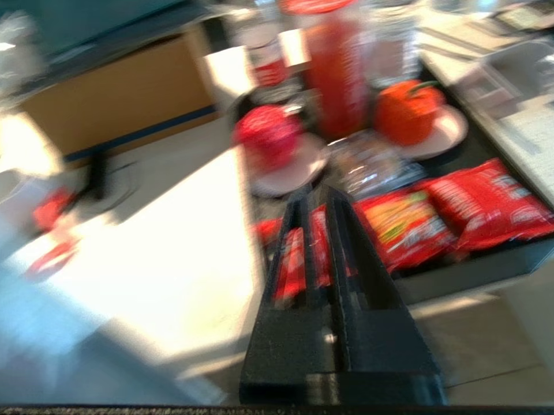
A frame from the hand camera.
What's the straight distance from the spot at pixel (43, 60) over to the spot at pixel (403, 244), in mm?
I get 569 mm.
whether the spot at pixel (4, 213) is farther from the viewer than the spot at pixel (403, 244)
yes
Depth-wise, the spot at pixel (0, 79) or the spot at pixel (529, 242): which comes first?
The spot at pixel (529, 242), it seems.
What's the distance from my viewpoint to the spot at pixel (141, 181), in mm?
The depth is 601 mm.
how much further back is the spot at pixel (43, 60) compared to the spot at pixel (480, 80)
Report lengths in mm.
My estimate is 106 mm.
Distance between the spot at pixel (480, 80) and the spot at pixel (529, 242) please
Report lengths in mm.
Approximately 225 mm.
How far is the spot at pixel (0, 79) to the spot at pixel (141, 181), in mm?
230 mm or so.
